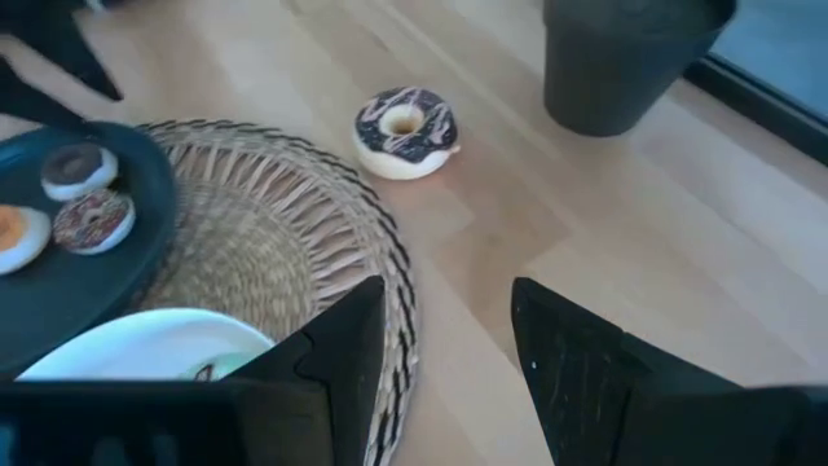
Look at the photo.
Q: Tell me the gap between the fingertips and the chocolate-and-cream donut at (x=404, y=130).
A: 0.23 m
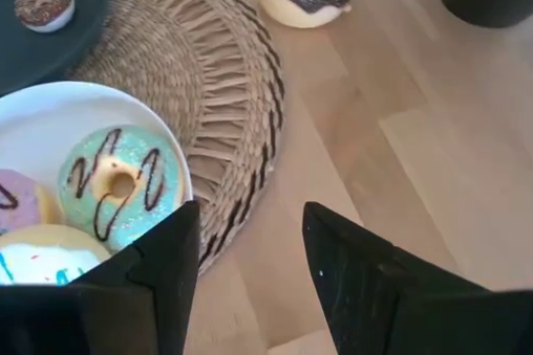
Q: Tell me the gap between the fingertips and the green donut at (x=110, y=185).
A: 0.14 m
